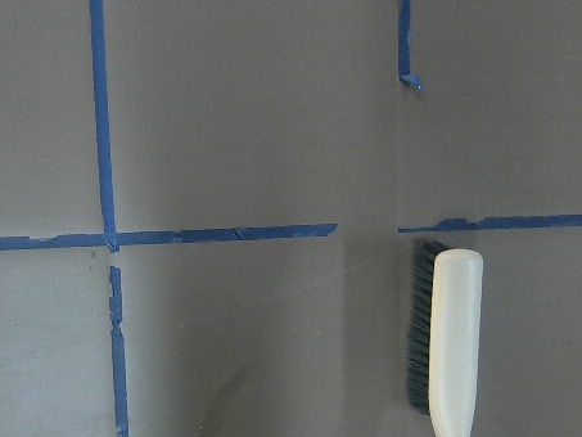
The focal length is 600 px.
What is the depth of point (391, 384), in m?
0.514
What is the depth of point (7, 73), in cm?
45.5
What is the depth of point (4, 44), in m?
0.453
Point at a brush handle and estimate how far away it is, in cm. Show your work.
Position in the image: (458, 269)
Opposite edges: (430, 415), (471, 417)
Apparent span = √((471 - 430)² + (417 - 415)²) = 41 px
True span ≈ 3.2 cm
Depth = focal length × true span / apparent span = 600 × 3.2 / 41 = 46.8 cm
